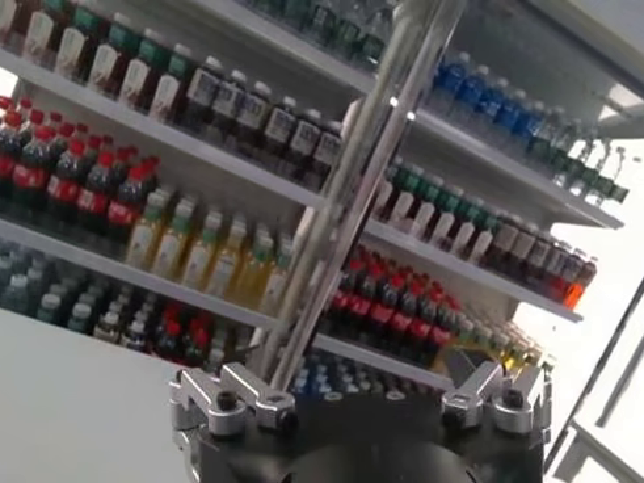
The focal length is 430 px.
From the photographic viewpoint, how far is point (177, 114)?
43.93 inches

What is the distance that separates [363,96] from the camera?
1.23 meters

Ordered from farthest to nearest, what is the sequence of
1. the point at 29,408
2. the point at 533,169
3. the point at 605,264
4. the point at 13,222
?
1. the point at 605,264
2. the point at 533,169
3. the point at 13,222
4. the point at 29,408

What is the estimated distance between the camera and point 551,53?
135.0cm

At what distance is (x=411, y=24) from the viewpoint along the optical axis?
1.17m

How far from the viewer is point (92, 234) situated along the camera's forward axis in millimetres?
1083

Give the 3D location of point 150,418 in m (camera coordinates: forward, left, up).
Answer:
(0.488, 0.195, -0.200)

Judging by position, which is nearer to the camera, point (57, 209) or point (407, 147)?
point (57, 209)

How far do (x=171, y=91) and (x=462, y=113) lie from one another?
2.720 feet

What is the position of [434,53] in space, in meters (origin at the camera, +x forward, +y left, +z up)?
(1.021, -0.267, 0.444)

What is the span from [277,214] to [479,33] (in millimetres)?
900

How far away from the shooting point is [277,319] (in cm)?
117.4

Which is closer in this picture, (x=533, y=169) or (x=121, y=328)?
(x=121, y=328)

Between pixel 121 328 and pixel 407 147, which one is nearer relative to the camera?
pixel 121 328

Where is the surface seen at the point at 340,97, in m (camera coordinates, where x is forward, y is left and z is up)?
(1.380, -0.059, 0.455)

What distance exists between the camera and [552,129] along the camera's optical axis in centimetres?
138.6

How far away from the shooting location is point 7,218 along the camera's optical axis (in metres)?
1.02

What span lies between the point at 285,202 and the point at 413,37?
2.132 feet

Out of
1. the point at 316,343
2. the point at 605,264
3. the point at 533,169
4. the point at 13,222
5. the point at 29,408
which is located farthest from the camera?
the point at 605,264

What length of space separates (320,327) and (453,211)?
0.53 meters

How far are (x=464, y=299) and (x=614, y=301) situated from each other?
0.83 m

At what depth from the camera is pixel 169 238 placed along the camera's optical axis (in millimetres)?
1111

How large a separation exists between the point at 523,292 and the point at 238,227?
928 mm
